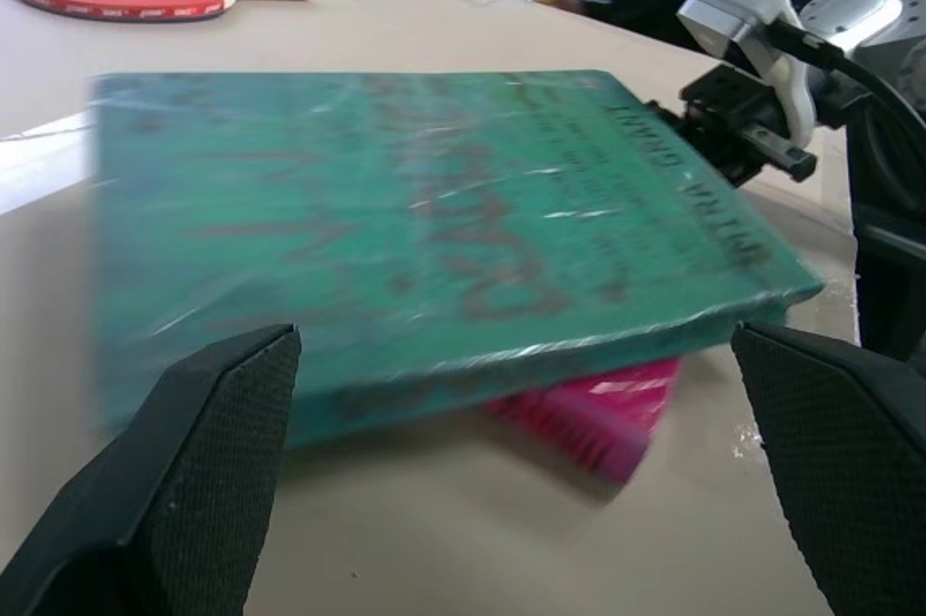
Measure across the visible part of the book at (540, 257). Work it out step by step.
Actual size ≈ 24.0 cm
Endpoints: (94, 261), (796, 256)
Apparent size = √((796 - 94)² + (261 - 256)²) = 702 px
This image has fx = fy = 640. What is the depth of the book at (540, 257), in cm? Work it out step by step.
Distance from the camera = focal length · actual size / apparent size = 640 · 24.0 / 702 = 21.9 cm
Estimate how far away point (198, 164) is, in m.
0.227
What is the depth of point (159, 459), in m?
0.062
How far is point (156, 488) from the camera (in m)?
0.059
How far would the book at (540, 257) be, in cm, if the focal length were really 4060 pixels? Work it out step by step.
Distance from the camera = focal length · actual size / apparent size = 4060 · 24.0 / 702 = 138.8 cm
